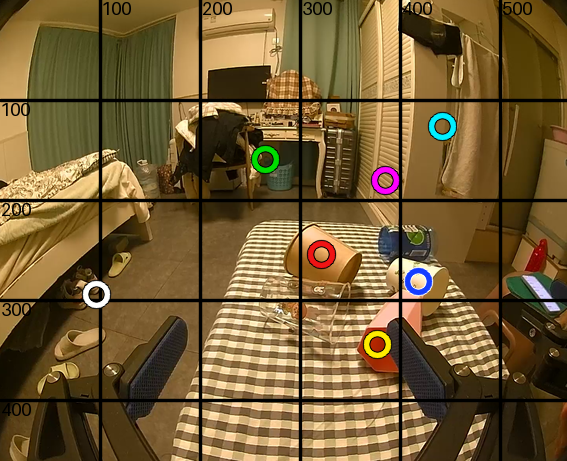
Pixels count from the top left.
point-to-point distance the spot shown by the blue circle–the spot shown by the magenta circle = 1.55 meters.
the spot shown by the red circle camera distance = 0.32 meters.
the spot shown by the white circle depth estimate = 1.00 meters.
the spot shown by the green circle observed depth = 2.66 meters.
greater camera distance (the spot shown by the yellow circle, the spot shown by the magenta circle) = The spot shown by the magenta circle.
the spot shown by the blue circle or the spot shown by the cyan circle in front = The spot shown by the blue circle.
